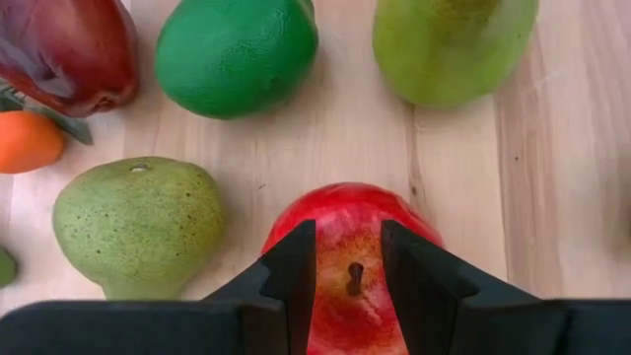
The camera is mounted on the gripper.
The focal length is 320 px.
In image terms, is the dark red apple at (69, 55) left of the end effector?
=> Yes
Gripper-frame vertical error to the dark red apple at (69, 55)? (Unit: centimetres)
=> 6 centimetres up
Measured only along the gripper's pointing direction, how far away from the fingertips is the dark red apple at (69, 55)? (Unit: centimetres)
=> 8 centimetres
